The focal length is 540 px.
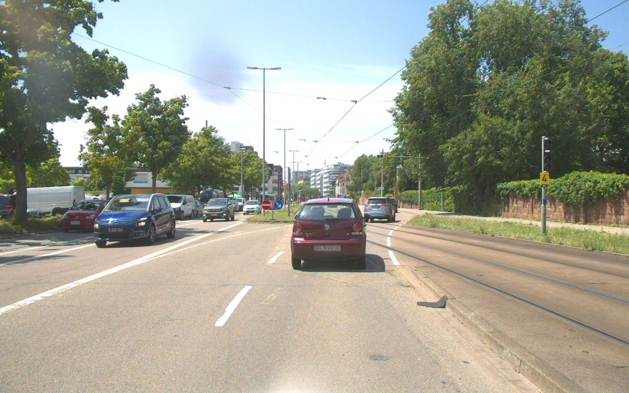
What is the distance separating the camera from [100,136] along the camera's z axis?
34055 mm

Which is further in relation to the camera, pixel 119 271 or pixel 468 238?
pixel 468 238

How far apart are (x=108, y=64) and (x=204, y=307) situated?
21124mm

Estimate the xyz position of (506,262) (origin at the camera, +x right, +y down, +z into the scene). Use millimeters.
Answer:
(4412, 1438, 12418)

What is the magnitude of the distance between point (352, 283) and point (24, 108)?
65.7 feet

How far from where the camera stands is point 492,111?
42.5 m

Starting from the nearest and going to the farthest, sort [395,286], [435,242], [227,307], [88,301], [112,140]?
[227,307] < [88,301] < [395,286] < [435,242] < [112,140]

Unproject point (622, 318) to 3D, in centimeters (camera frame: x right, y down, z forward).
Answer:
(370, 140, 650)

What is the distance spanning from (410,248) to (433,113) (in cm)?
3507

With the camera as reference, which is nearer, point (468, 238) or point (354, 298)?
point (354, 298)

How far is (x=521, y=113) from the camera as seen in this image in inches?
1588

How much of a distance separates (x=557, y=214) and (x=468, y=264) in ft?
74.2

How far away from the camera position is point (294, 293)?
877 cm

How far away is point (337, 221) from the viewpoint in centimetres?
1084

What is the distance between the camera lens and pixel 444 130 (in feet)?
172

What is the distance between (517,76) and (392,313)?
127ft

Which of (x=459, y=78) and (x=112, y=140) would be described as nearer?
(x=112, y=140)

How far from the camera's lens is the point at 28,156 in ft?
82.0

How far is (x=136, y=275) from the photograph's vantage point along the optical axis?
10785mm

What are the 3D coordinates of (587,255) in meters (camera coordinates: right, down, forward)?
(7.03, 1.46, 13.93)

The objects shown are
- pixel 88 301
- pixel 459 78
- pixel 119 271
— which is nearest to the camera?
pixel 88 301

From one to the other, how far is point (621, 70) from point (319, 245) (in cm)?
7083

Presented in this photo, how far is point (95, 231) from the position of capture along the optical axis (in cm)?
2608
